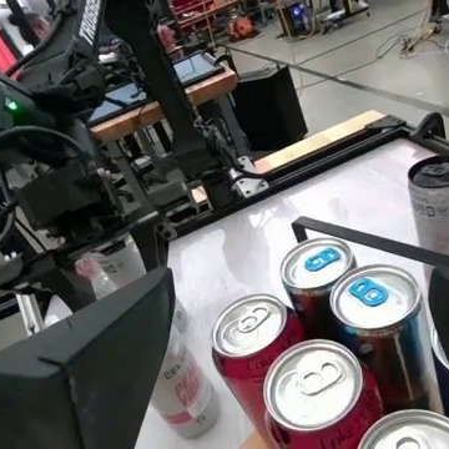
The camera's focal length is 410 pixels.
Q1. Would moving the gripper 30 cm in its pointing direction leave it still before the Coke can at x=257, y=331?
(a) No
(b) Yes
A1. (a) No

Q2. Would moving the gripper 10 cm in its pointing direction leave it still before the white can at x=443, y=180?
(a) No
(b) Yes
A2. (b) Yes

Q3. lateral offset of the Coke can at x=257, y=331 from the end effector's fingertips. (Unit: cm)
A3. 1.6 cm left

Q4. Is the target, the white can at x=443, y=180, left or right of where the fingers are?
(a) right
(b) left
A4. (a) right

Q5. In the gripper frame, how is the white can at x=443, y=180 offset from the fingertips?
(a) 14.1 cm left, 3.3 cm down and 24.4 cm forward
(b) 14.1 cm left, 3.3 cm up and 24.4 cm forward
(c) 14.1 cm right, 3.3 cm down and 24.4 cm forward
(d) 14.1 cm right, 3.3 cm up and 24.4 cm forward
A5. (c) 14.1 cm right, 3.3 cm down and 24.4 cm forward

